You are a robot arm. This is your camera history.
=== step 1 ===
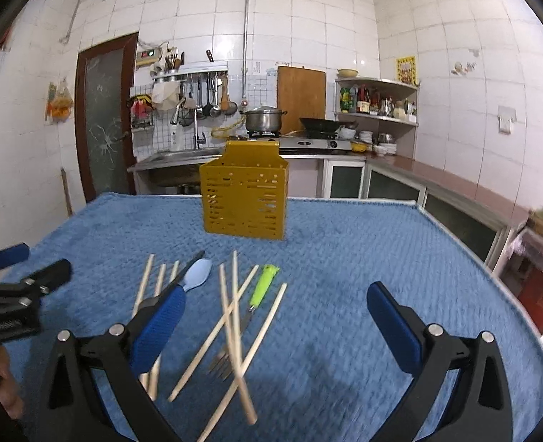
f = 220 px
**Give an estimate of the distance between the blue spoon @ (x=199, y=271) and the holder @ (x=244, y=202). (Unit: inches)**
5.5 inches

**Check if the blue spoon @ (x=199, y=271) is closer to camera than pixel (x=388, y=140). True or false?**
true

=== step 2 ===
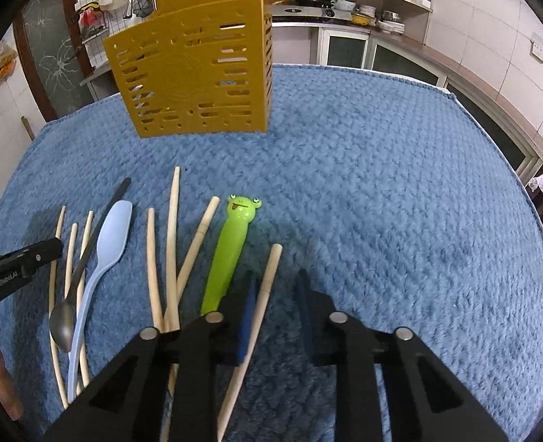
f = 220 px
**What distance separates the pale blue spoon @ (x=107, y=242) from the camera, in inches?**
5.2 inches

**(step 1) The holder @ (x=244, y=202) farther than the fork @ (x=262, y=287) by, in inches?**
4.0 inches

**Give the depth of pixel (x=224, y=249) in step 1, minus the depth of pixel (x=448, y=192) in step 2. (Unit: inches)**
8.0 inches

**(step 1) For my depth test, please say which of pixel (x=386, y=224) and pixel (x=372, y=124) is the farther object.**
pixel (x=372, y=124)

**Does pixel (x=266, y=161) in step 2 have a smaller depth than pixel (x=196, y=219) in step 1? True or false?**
true

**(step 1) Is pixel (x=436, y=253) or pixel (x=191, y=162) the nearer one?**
pixel (x=436, y=253)

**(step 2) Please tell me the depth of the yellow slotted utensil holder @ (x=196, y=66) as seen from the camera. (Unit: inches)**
5.6 inches

